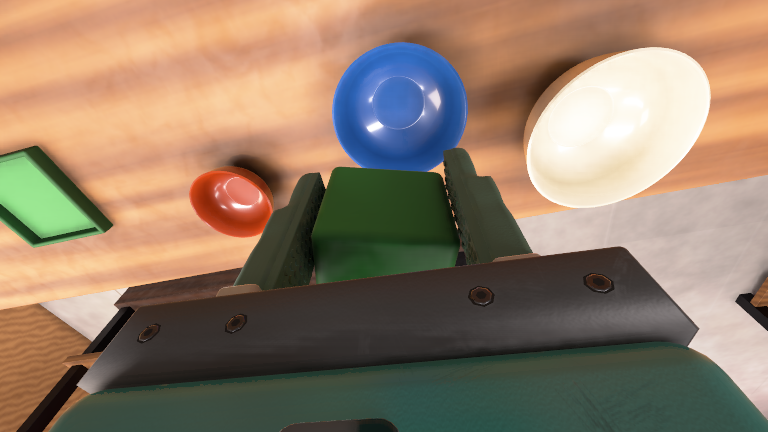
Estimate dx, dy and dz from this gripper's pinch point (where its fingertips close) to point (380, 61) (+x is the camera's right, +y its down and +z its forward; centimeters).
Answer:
(-0.3, -9.8, 8.2)

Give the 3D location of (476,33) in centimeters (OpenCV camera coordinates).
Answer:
(7.0, -13.8, 23.5)

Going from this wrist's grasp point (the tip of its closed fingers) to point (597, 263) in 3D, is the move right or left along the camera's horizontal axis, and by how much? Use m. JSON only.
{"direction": "right", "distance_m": 0.041}

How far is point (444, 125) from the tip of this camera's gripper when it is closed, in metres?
0.129

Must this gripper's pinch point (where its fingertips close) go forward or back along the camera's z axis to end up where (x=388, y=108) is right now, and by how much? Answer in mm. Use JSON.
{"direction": "forward", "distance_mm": 111}

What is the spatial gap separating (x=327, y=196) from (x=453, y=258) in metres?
0.057

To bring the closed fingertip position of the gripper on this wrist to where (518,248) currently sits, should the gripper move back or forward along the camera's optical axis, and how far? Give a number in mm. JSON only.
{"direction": "back", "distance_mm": 68}

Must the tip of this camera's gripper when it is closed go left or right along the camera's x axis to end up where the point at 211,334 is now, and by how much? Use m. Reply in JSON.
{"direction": "left", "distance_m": 0.036}

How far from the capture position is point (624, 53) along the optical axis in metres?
0.192

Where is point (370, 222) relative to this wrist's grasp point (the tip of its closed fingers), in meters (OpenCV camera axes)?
(-0.005, 0.021, -0.036)

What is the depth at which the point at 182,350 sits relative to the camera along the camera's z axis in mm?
62

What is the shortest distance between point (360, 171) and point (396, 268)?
2.10 inches

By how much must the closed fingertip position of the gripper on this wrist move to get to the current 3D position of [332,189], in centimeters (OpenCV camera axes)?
(-2.2, 0.7, -1.9)

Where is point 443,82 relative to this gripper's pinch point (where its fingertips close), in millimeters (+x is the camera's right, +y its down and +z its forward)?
(46, -85, 87)

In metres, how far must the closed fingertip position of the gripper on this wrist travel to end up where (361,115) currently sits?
0.130

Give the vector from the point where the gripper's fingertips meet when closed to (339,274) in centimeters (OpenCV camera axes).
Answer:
(-1.7, 4.1, -3.2)

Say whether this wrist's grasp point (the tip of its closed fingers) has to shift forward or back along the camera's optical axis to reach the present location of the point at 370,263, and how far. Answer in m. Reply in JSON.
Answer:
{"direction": "back", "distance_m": 0.036}

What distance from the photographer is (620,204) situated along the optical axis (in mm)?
1248

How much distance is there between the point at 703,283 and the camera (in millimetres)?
1509

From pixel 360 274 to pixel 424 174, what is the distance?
5.9 centimetres
